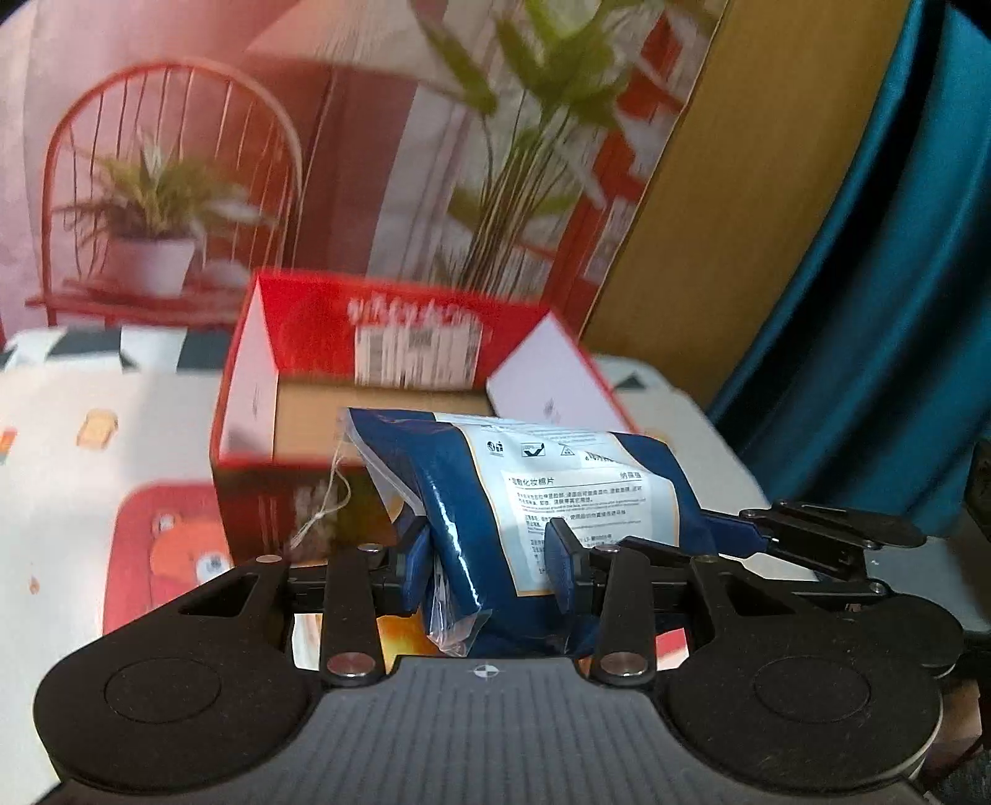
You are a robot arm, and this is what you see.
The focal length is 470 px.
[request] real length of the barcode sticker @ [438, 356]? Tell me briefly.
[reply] Best guess, 12.8 cm.
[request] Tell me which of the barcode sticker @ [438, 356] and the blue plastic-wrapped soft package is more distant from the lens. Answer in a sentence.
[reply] I think the barcode sticker.
